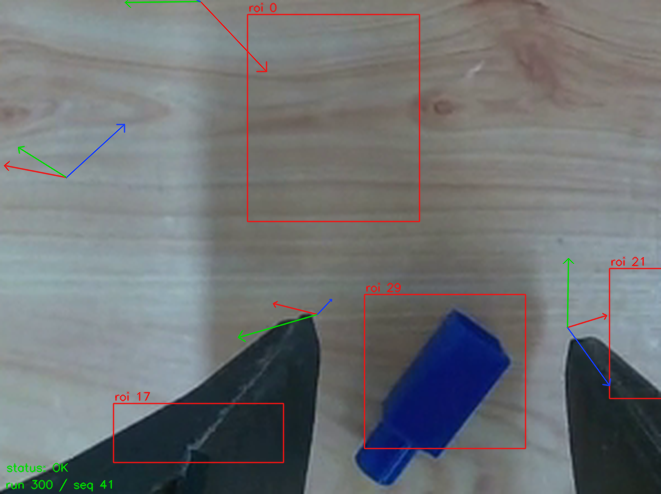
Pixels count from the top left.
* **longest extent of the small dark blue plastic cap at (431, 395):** 3.5 centimeters.
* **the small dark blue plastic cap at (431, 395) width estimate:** 1.4 centimeters.
